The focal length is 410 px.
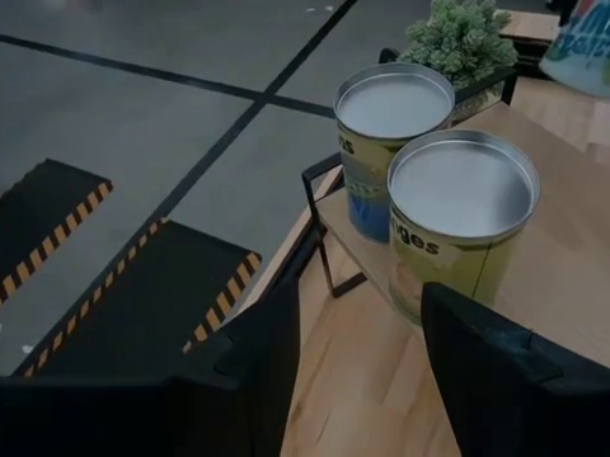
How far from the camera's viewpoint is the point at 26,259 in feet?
5.538

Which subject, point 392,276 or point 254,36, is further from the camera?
point 254,36

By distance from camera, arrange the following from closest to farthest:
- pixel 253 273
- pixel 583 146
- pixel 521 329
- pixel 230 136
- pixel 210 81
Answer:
pixel 521 329 → pixel 583 146 → pixel 253 273 → pixel 230 136 → pixel 210 81

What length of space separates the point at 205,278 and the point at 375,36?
5.651ft

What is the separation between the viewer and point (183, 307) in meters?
1.421

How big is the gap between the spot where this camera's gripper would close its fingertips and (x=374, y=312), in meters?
0.313

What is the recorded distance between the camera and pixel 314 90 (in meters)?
2.105

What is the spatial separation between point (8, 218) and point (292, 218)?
1263 millimetres

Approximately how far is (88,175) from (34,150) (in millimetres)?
460

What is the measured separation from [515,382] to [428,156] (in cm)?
15.1

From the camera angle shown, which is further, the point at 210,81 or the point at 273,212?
the point at 210,81

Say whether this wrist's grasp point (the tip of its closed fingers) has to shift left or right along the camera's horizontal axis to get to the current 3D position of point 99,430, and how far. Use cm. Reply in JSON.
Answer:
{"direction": "left", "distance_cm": 3.5}

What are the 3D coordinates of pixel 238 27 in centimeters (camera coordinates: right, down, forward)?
(-41.9, -128.0, 264.7)

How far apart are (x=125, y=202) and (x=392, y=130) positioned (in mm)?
1796

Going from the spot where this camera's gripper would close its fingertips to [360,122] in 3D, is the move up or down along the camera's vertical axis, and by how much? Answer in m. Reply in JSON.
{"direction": "up", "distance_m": 0.077}

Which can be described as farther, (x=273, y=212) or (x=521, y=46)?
(x=273, y=212)

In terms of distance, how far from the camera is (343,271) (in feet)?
1.458

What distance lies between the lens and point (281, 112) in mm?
2024

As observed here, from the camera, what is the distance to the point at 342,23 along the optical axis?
2486 millimetres

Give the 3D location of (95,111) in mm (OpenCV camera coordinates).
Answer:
(-1123, -634, 2290)

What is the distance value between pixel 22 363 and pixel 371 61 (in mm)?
2026

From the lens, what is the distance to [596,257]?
0.828ft

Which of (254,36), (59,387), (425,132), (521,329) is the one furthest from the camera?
(254,36)

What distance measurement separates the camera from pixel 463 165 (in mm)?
190

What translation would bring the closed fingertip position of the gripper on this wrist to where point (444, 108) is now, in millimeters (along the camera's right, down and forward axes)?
(57, -84, 106)

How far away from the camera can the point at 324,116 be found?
1.950m

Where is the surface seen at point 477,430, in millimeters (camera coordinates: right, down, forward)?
(32, 38, 75)
